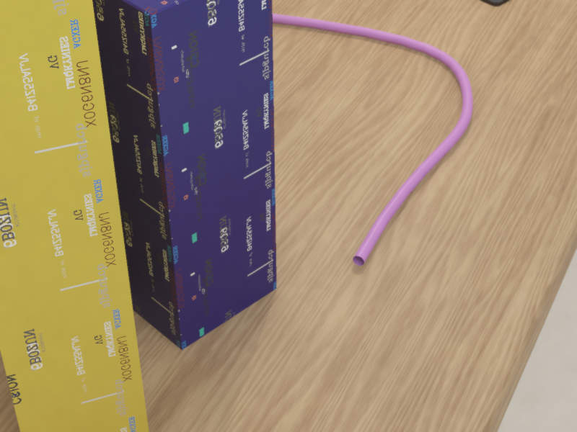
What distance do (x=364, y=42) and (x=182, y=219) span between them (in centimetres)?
33.4

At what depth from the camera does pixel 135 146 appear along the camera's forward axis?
50.4 cm

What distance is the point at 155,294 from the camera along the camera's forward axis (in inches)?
22.05

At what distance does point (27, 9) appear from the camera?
356mm

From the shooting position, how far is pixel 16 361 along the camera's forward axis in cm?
44.7

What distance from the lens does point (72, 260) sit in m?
0.425

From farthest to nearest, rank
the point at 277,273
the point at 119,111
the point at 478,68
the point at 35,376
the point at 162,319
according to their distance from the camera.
1. the point at 478,68
2. the point at 277,273
3. the point at 162,319
4. the point at 119,111
5. the point at 35,376

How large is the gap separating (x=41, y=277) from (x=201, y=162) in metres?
0.111

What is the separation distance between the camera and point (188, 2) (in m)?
0.456

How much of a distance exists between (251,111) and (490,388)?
0.594 feet

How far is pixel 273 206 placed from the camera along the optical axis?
0.565 m

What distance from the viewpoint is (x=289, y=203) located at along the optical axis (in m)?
0.662

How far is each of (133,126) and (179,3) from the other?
0.069 m

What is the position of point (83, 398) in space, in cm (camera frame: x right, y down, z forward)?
(-8.8, 7.8, 47.3)

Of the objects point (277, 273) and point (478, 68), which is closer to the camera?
point (277, 273)

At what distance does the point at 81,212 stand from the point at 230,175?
0.415ft

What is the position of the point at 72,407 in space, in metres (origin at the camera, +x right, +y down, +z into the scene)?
(-0.093, 0.082, 0.474)

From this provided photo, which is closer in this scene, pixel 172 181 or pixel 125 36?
pixel 125 36

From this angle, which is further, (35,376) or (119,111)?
(119,111)

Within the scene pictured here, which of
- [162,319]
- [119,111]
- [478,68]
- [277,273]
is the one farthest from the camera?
[478,68]

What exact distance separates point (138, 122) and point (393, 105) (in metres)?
0.288

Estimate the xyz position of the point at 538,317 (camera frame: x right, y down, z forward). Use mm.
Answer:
(133, 54, 588)

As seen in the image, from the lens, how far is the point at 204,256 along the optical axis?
0.544 meters
